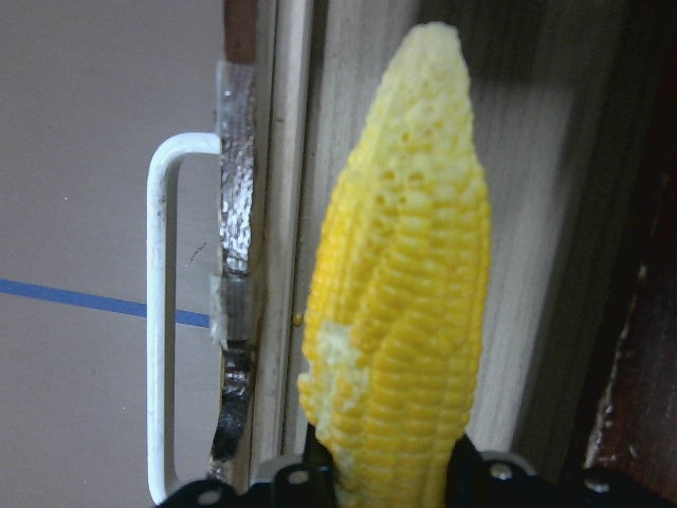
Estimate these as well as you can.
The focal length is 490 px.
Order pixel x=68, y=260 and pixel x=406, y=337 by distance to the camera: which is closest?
Pixel x=406, y=337
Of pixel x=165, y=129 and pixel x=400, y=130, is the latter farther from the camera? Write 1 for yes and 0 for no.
0
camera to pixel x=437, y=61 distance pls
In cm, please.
11 cm
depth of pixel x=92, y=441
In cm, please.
37 cm
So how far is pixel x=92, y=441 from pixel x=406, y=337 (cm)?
35 cm
